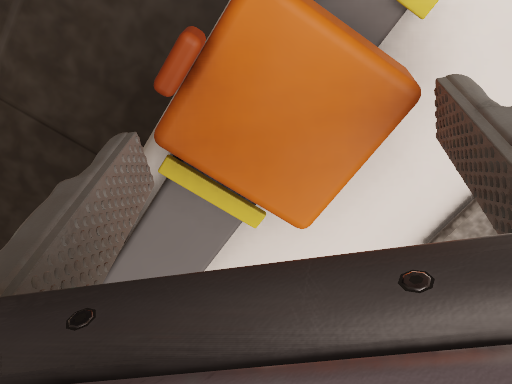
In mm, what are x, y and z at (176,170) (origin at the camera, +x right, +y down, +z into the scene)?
(-37, -10, 229)

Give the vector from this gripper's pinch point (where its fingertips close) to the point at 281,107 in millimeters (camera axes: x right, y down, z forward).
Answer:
(-1, -10, -5)

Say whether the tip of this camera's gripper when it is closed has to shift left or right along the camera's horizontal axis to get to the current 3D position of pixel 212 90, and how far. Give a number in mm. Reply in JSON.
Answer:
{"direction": "left", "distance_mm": 27}

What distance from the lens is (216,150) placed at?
189 mm

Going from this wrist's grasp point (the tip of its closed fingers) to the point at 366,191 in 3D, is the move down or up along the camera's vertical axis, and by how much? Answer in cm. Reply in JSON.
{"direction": "down", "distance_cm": 2.1}

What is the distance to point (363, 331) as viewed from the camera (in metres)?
0.061

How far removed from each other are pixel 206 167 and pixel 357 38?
0.074 metres

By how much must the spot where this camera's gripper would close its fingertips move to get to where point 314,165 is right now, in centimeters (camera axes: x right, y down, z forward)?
(1.2, 1.1, 0.5)

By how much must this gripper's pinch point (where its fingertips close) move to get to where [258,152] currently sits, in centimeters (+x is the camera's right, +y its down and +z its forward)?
(-1.0, 0.6, 0.4)

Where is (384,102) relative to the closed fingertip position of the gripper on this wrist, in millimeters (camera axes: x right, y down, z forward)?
(36, -11, -9)

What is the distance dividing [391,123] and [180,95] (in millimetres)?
79

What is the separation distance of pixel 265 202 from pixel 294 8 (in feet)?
0.249

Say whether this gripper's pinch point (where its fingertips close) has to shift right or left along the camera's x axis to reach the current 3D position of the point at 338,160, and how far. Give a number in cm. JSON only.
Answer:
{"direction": "right", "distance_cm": 2.1}

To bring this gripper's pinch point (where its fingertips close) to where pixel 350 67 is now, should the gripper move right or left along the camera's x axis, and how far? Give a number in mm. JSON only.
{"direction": "right", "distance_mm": 22}

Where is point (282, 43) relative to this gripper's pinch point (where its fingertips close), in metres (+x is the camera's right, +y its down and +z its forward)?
(-0.001, -0.030, -0.017)

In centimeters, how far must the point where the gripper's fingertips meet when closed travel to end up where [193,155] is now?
3.7

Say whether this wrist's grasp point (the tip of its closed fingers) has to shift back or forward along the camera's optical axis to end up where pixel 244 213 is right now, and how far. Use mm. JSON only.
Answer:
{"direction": "forward", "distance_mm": 54}

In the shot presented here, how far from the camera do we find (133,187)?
17.7cm

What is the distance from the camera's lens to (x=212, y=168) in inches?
7.61

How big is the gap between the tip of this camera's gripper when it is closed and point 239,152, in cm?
1.9
